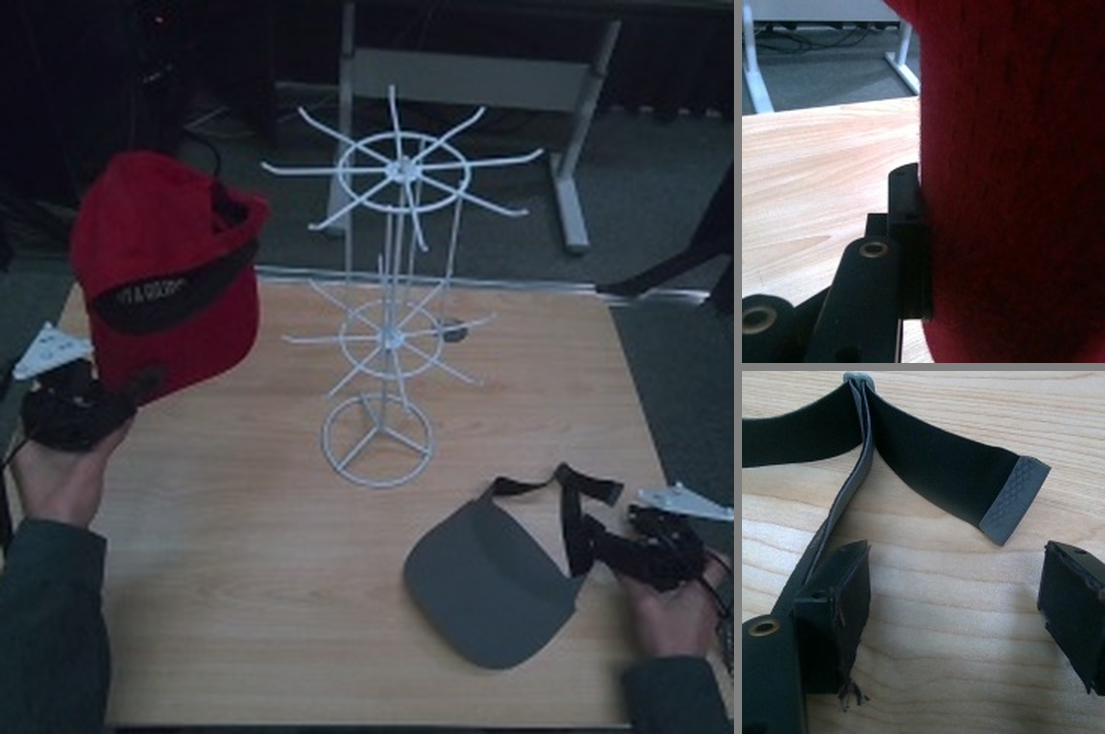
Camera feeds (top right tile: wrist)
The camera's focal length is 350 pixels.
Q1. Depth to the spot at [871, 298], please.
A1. approx. 0.060m

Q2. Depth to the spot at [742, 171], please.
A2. approx. 0.332m

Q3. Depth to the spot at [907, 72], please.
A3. approx. 1.819m

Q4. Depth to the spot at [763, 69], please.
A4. approx. 1.617m

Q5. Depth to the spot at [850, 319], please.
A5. approx. 0.055m

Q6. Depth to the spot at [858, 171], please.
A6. approx. 0.369m

